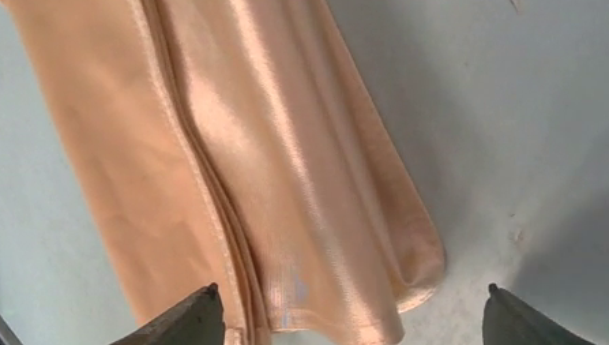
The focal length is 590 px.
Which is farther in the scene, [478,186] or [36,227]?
[36,227]

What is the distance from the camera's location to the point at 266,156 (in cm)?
18.5

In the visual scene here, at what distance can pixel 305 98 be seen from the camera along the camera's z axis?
14.9 centimetres

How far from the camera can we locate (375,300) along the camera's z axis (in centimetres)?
14.3

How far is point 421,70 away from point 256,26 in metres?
0.042

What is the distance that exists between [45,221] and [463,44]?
27.9 centimetres

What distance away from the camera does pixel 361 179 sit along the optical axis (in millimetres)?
152

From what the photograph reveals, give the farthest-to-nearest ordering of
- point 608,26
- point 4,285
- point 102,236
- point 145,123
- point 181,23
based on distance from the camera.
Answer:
point 4,285 → point 102,236 → point 145,123 → point 181,23 → point 608,26

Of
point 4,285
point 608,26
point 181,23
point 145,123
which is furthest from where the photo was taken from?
point 4,285

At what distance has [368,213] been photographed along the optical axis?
15.0 cm

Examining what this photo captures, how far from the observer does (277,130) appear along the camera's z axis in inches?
6.00

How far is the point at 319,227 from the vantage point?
149mm

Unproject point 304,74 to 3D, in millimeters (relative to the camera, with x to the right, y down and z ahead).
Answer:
(0, -24, 150)

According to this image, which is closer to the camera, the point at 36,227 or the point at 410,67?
the point at 410,67

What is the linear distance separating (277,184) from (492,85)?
2.94 inches

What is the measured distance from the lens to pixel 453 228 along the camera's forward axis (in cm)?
15.3

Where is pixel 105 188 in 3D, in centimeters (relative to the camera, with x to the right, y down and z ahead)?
(-8.2, 0.7, 25.3)

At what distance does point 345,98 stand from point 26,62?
20.4 cm

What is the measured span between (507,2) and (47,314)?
14.03 inches

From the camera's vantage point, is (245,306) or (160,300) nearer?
(245,306)

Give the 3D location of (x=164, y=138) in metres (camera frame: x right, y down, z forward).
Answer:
(-0.052, -0.012, 0.227)

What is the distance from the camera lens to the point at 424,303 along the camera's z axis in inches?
6.57
